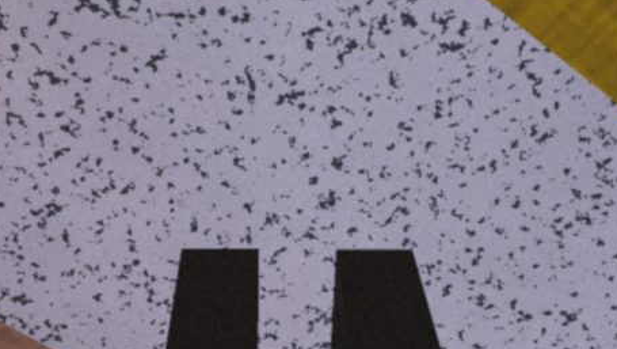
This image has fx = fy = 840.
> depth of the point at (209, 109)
17.1 centimetres
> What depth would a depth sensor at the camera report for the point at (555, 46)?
16.9 centimetres
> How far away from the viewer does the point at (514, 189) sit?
18.4 centimetres
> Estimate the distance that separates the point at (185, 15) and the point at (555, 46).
7.4 centimetres
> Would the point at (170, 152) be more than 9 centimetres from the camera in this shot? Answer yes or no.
yes
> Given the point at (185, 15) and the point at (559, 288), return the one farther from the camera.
the point at (559, 288)
